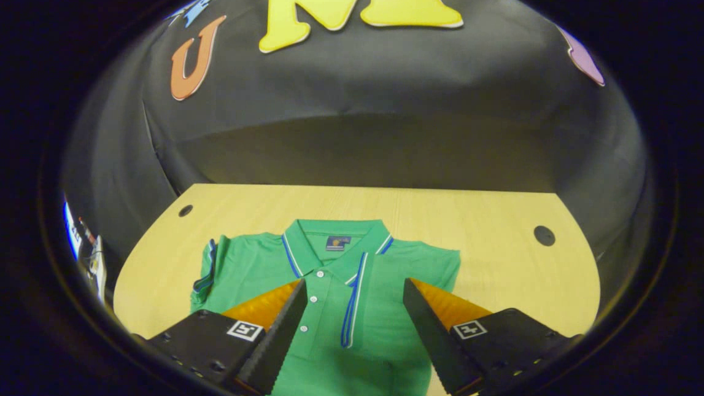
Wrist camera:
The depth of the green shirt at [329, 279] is 23.6 cm.
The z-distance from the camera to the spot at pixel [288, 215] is 36.2 cm.
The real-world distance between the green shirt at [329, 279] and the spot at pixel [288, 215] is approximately 17.6 cm.
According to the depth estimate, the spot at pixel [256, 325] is 6.7 cm from the camera.
